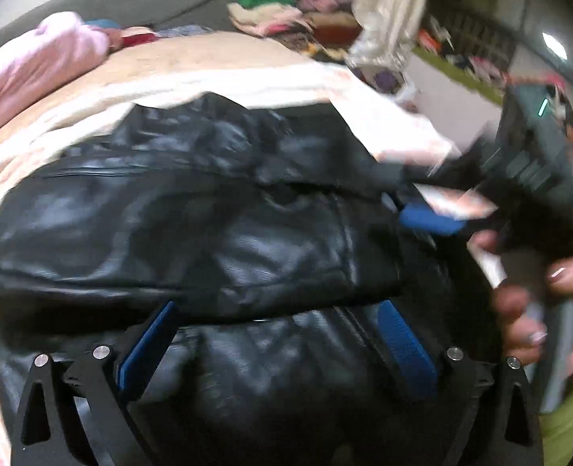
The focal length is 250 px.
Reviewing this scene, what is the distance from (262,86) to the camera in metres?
0.429

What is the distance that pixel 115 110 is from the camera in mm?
314

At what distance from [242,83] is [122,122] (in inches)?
11.00

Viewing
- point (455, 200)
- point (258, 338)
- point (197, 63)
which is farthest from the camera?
point (197, 63)

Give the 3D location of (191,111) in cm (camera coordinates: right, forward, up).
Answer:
(-13.8, 31.2, 17.9)

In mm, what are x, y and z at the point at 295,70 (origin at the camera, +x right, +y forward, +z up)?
(29, 592, 463)

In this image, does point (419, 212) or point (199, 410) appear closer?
point (199, 410)

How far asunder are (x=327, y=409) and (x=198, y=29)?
196.8 cm

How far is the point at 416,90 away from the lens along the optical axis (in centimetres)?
125.1

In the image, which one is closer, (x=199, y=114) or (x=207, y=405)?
(x=207, y=405)

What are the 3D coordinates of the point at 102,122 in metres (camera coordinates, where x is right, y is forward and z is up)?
(-0.291, 0.279, 0.176)

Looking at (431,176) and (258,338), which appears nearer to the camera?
(431,176)

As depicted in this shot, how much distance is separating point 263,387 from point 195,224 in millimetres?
113

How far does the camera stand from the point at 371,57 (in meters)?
1.390

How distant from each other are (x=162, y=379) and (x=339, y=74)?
802 mm

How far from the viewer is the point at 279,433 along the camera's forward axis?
102 millimetres

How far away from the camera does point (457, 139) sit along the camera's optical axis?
134.4cm

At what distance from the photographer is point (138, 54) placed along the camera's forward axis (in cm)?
71.4

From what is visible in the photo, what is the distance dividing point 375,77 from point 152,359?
1722mm

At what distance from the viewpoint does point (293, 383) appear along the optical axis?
0.123m

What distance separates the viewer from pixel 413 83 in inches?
49.52

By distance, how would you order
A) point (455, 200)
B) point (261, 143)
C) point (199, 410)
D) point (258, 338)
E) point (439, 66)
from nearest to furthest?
1. point (199, 410)
2. point (258, 338)
3. point (261, 143)
4. point (455, 200)
5. point (439, 66)

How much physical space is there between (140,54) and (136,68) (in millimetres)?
353
